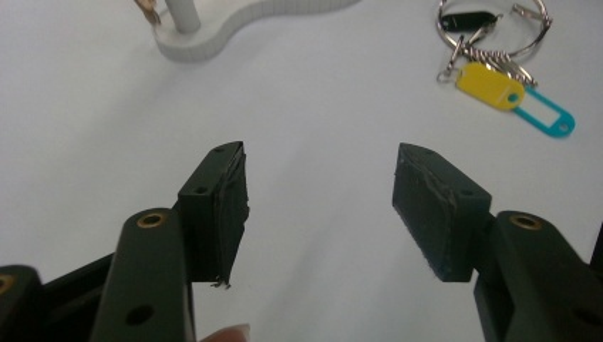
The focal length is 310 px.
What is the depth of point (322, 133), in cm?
21.9
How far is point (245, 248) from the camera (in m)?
0.18
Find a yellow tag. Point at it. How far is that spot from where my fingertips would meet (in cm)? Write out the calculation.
Where the fingertips would meet: pixel (315, 157), depth: about 10.8 cm
Yellow tag: pixel (482, 81), depth: about 22.7 cm
Forward = object depth - fingertip depth = 22.7 - 10.8 = 11.9 cm
Right of the fingertips: about 12.9 cm
Down from the fingertips: about -6.1 cm
Distance = sqrt(forward^2 + right^2 + down^2) = sqrt(11.9^2 + 12.9^2 + (-6.1)^2) = 18.6 cm
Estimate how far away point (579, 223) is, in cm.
19.2
